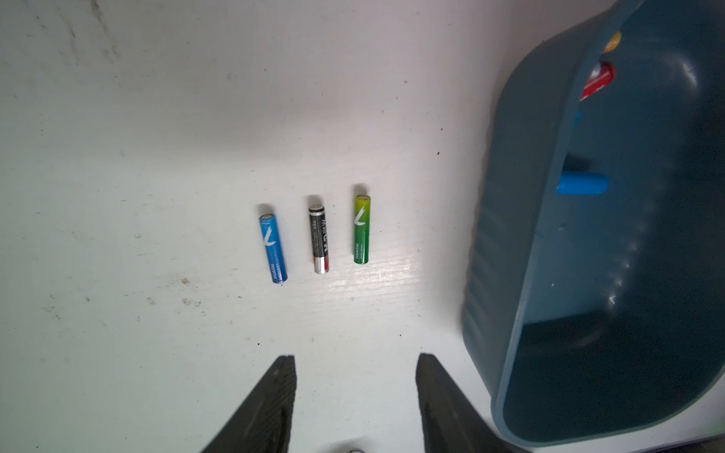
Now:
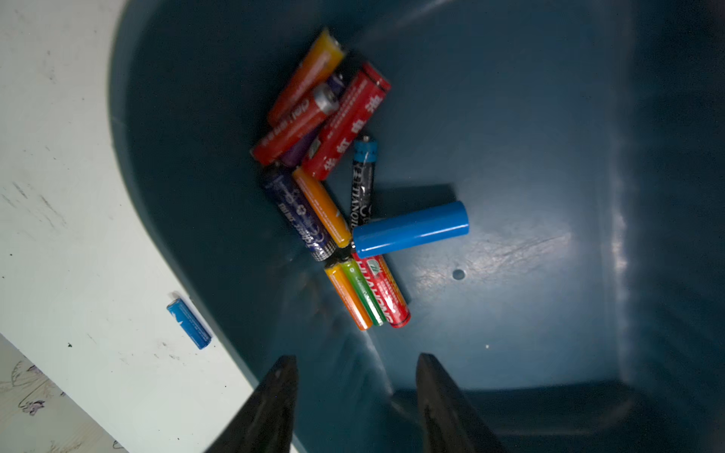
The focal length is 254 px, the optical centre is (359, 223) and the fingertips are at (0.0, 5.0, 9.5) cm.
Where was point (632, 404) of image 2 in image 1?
[606, 323]
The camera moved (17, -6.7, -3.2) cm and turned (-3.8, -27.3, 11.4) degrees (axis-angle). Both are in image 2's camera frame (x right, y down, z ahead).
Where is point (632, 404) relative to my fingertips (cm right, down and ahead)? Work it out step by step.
Match in image 1: (606, 323)
Lens distortion: small
Corrected for the turn = (606, 323) rotated by (3.8, 27.3, -11.4) degrees = (1145, 283)
Parallax in x = 1145 − 632 = 513 px
Pixels from centre = 1145 − 359 = 786 px
Depth = (focal length × move right − pixels from centre × move ahead) ÷ parallax = (254 × 17 − 786 × (-3.2)) ÷ 513 = (4318 − (-2515.2)) ÷ 513 = 6833.2 ÷ 513 = 13.3 cm
Right of the camera ≈ 14.3 cm
Down from the camera ≈ 8.9 cm
Offset = (right, down, depth) − fingertips = (14.3, 8.9, 13.3) − (0.0, 5.0, 9.5) = (14.3, 3.9, 3.8) cm
Between the fingers? no
